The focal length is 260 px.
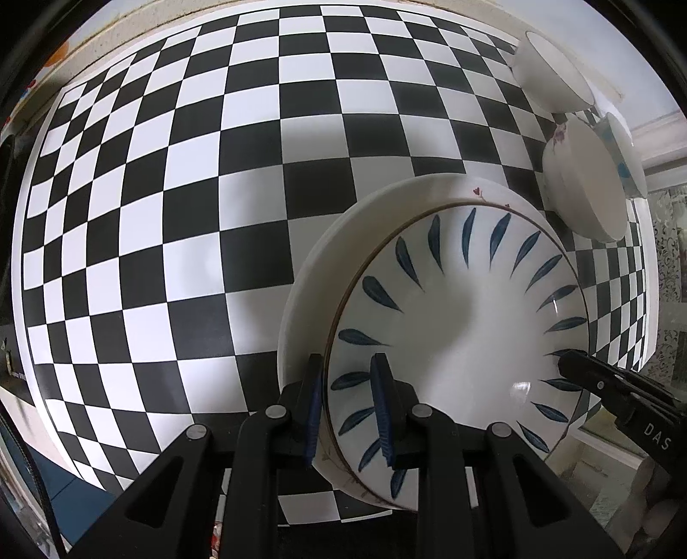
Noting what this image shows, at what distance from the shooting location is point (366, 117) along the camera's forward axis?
16.2cm

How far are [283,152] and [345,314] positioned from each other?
0.116 meters

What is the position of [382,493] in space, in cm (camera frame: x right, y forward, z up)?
(2.0, 11.4, -11.2)

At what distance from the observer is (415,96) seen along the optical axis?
167 mm

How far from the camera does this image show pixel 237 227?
0.152 meters

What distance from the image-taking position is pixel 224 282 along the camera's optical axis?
0.152 m

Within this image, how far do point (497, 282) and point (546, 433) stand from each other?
0.451 ft

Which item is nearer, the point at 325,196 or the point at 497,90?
the point at 325,196

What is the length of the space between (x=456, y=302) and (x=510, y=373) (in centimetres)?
7.4

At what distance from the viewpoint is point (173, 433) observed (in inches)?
5.75

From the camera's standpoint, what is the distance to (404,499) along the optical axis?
115mm

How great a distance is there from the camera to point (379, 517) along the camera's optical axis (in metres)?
0.166

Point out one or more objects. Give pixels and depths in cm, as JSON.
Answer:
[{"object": "larger white plate", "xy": [343, 257], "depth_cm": 12.2}, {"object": "checkered table", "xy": [171, 214], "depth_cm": 14.6}, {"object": "blue-leaf plate", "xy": [464, 336], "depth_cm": 15.4}]

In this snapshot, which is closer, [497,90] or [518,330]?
[518,330]

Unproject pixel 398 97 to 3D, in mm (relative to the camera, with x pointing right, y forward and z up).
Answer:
(41, 165, 155)

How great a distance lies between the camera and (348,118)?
6.32 inches

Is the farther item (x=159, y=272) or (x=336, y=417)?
(x=159, y=272)

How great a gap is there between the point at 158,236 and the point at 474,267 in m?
0.211
